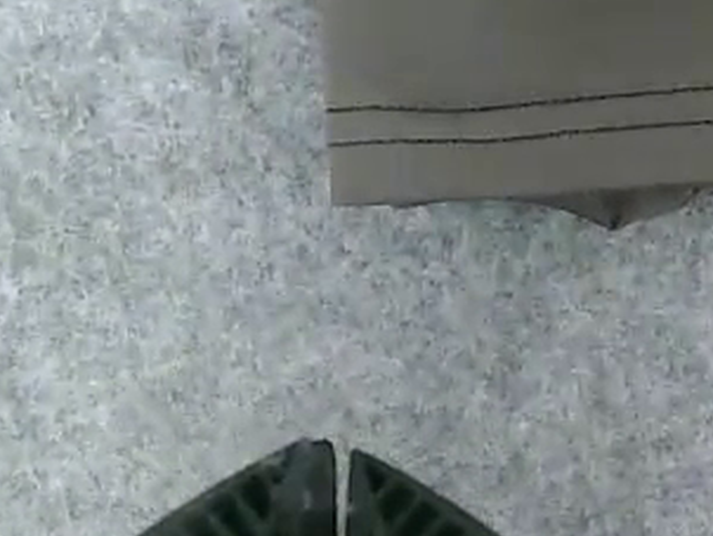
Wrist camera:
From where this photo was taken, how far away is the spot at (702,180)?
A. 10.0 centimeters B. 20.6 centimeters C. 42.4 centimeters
B.
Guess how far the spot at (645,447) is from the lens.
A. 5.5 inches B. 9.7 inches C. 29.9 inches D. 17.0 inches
B.
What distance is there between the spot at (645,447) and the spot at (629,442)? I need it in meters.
0.004 meters
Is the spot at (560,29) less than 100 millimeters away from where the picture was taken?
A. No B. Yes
A.
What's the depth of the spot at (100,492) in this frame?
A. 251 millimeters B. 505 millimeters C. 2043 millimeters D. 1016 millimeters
A.
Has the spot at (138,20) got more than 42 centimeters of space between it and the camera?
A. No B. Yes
A.
